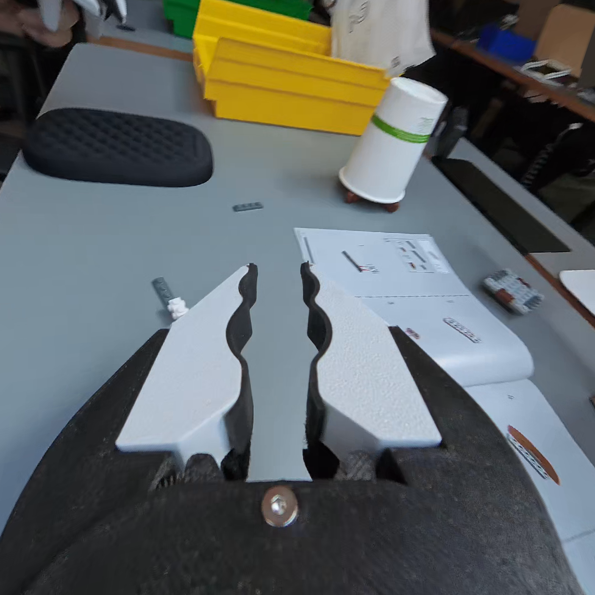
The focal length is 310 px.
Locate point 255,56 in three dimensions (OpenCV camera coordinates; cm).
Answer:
(-5.7, -31.5, 39.4)

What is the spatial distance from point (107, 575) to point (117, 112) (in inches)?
17.58

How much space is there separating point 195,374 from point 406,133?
1.135 feet

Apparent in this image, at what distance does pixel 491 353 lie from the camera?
26.8 centimetres

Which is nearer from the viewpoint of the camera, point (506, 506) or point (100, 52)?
point (506, 506)

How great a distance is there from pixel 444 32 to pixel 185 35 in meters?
2.240

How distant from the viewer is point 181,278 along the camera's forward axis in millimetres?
250

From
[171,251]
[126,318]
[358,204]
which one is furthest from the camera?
[358,204]

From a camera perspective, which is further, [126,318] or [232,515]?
[126,318]

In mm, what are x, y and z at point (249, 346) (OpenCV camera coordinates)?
(-37, 37, 227)

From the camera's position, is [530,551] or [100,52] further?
[100,52]

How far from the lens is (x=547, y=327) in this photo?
0.334 meters

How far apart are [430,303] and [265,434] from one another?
0.672ft

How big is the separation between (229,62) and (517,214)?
480mm

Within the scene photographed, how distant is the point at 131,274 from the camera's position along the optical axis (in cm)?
23.9

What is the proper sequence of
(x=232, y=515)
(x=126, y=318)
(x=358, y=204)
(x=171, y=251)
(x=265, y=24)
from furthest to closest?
(x=265, y=24)
(x=358, y=204)
(x=171, y=251)
(x=126, y=318)
(x=232, y=515)

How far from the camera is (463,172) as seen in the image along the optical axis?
1.810 feet

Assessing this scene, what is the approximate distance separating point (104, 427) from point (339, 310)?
2.83 inches

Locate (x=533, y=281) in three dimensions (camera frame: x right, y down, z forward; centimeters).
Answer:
(28.5, -1.9, 38.4)

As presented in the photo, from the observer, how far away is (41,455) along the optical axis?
15.4 centimetres

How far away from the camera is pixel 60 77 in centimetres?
40.6

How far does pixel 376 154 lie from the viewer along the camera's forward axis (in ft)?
1.145

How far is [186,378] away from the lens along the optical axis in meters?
0.077
